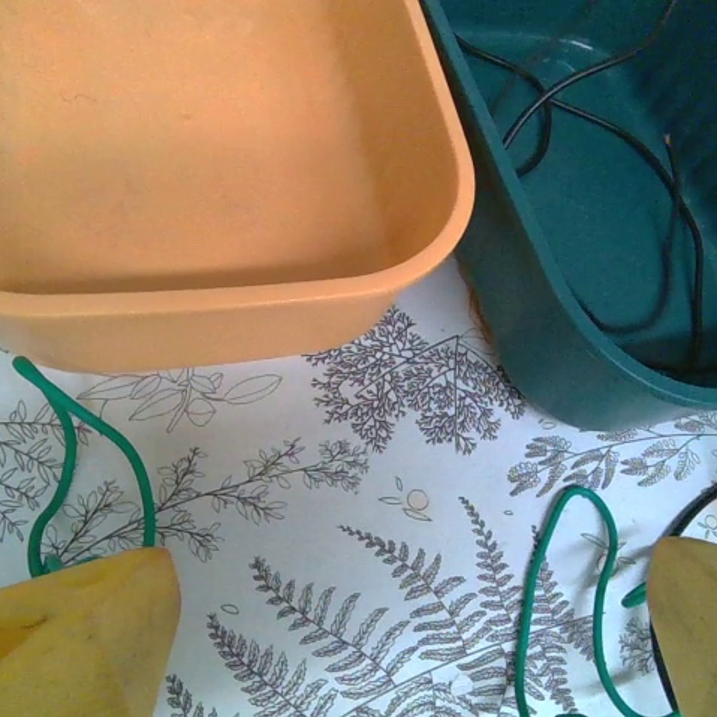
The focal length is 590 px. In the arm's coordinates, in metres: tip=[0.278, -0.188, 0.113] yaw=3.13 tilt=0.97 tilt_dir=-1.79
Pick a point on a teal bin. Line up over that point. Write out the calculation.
Teal bin: at (568, 238)
Spot straight below the gripper: (323, 619)
Error right in the picture ≈ 0.102 m
Error up in the picture ≈ 0.159 m
Picture right, in the arm's axes = (cos(yaw), sin(yaw)) = (cos(3.13), sin(3.13)) = (-1.000, 0.012)
Picture up, in the arm's axes = (-sin(yaw), cos(yaw)) = (-0.012, -1.000)
Move = error right · picture right + error up · picture up = 0.102 · (-1.000, 0.012) + 0.159 · (-0.012, -1.000) = (-0.104, -0.158) m
Target = tip + move = (0.278, -0.188) + (-0.104, -0.158) = (0.174, -0.346) m
Length of the move = √((-0.104)² + (-0.158)²) = 0.189 m
Lined up already (within 0.02 m)? 0.189 ≥ 0.02, so no
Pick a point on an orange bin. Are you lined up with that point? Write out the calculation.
Orange bin: at (165, 183)
Spot straight below the gripper: (323, 619)
Error right in the picture ≈ -0.070 m
Error up in the picture ≈ 0.150 m
Picture right, in the arm's axes = (cos(yaw), sin(yaw)) = (cos(3.13), sin(3.13)) = (-1.000, 0.012)
Picture up, in the arm's axes = (-sin(yaw), cos(yaw)) = (-0.012, -1.000)
Move = error right · picture right + error up · picture up = -0.070 · (-1.000, 0.012) + 0.150 · (-0.012, -1.000) = (0.068, -0.151) m
Target = tip + move = (0.278, -0.188) + (0.068, -0.151) = (0.346, -0.339) m
Length of the move = √(0.068² + (-0.151)²) = 0.166 m
Lined up (within 0.02 m)? 0.166 ≥ 0.02, so no
